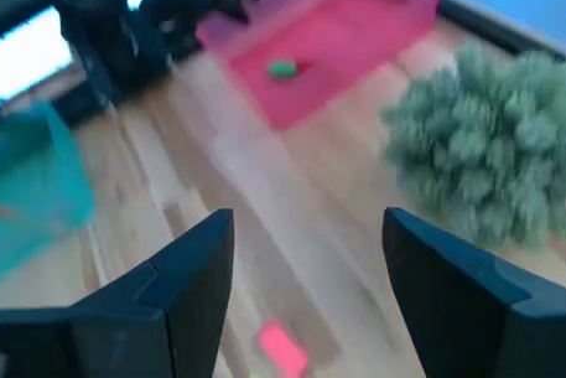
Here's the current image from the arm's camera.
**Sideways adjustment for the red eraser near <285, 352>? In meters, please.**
left by 0.003

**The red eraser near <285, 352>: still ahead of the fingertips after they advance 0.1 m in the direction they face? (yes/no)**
Yes.

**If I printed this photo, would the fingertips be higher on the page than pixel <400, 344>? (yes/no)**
Yes.

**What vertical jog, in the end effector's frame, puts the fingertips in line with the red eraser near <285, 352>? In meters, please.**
down by 0.204

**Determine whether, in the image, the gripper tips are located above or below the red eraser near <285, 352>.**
Above.

